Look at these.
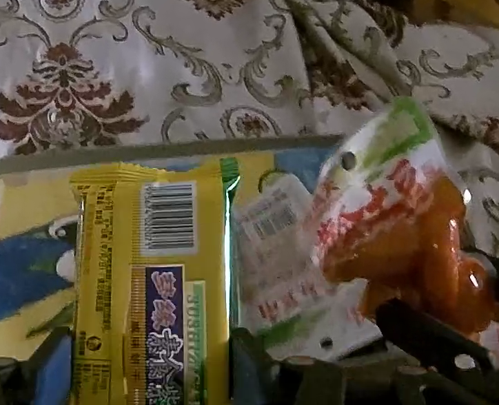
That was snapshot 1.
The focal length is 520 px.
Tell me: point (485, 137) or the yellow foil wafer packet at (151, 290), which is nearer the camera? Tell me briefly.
The yellow foil wafer packet at (151, 290) is nearer.
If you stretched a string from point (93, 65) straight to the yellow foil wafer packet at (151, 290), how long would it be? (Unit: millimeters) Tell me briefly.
Close to 464 millimeters.
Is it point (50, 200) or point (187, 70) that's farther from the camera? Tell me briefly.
Point (187, 70), I'd say.
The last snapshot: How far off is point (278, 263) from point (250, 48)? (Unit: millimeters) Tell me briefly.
Close to 365 millimeters.
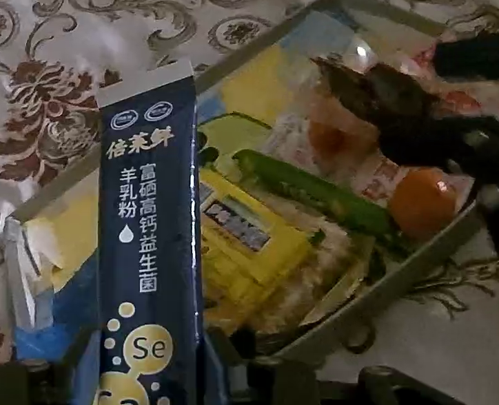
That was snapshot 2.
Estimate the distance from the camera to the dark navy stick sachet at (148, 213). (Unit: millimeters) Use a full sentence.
The dark navy stick sachet at (148, 213) sits about 169 millimeters away.
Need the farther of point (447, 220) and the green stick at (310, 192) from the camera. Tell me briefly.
The green stick at (310, 192) is the more distant one.
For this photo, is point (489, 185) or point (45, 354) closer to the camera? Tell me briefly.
Point (489, 185), I think.
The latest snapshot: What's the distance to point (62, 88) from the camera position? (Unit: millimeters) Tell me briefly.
Close to 493 millimeters.
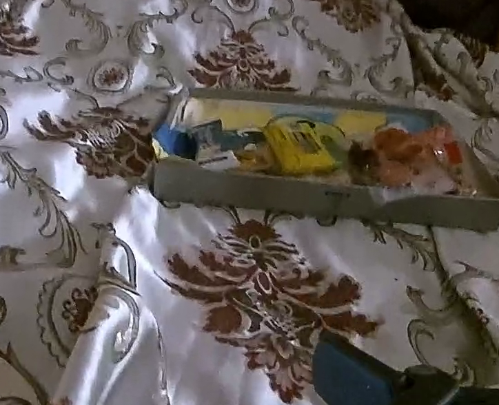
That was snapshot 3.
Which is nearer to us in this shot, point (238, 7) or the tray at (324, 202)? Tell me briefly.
The tray at (324, 202) is closer.
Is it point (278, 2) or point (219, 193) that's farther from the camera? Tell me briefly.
Point (278, 2) lies farther out.
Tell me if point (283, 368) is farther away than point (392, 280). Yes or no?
No.
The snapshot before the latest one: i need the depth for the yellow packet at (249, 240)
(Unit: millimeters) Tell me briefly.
267 millimeters.
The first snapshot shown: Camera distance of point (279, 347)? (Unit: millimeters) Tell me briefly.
Estimated at 295 millimeters.
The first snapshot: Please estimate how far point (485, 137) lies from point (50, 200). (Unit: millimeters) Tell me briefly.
They're about 412 millimeters apart.
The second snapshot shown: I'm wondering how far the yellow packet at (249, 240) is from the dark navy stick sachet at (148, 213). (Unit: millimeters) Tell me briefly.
Approximately 105 millimeters.
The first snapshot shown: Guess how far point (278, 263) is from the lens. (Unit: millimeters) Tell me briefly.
Close to 347 millimeters.
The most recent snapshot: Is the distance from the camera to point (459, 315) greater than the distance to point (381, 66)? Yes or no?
No.
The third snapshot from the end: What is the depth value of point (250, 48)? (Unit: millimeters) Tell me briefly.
627 millimeters.
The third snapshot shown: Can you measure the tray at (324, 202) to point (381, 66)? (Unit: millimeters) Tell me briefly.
Around 461 millimeters.
